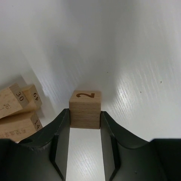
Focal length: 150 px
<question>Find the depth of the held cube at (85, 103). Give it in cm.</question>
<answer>I'd estimate 13.5 centimetres.</answer>
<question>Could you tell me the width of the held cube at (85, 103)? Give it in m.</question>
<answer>Best guess: 0.029 metres.</answer>
